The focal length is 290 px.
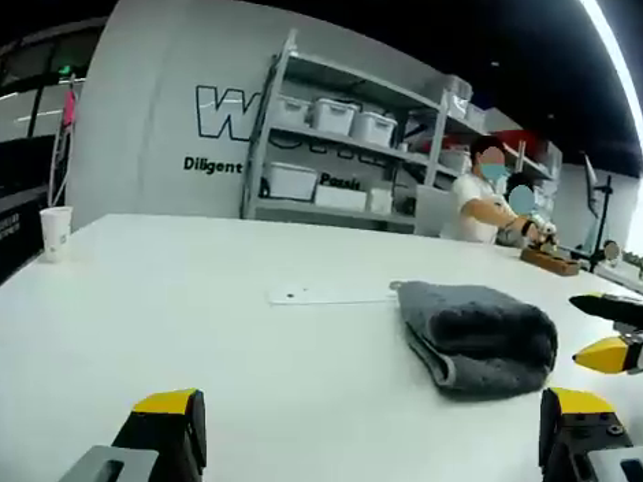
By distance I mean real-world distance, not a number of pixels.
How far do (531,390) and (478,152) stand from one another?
1.678m

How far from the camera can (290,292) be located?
409mm

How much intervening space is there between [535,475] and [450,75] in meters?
3.184

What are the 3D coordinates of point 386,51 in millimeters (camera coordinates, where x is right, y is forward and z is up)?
(621, 2709, 2155)

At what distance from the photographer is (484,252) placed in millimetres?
1116

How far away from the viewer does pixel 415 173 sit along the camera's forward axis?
3143mm

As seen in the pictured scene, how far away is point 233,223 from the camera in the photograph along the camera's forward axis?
841mm

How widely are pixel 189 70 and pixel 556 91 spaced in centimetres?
415.1

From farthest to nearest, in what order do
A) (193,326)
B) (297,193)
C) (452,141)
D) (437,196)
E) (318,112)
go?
(452,141) > (297,193) > (318,112) > (437,196) > (193,326)

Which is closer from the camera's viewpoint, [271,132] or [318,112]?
[318,112]

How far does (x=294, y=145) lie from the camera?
2.607m

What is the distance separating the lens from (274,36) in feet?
7.343

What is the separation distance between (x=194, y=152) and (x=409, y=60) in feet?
8.328

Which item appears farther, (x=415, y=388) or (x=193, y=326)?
(x=193, y=326)

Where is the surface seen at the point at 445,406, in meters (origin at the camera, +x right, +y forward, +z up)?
(0.101, 0.201, -0.140)

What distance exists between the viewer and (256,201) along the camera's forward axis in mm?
2000

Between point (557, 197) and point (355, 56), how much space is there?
5034 mm

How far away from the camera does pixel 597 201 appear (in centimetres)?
133.0

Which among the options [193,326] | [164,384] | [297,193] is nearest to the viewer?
[164,384]

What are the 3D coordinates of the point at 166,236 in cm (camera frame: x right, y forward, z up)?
(-35.8, 59.8, 1.8)

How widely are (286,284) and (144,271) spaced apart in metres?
0.230

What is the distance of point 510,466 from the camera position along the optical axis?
0.414ft

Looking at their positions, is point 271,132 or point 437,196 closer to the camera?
point 437,196
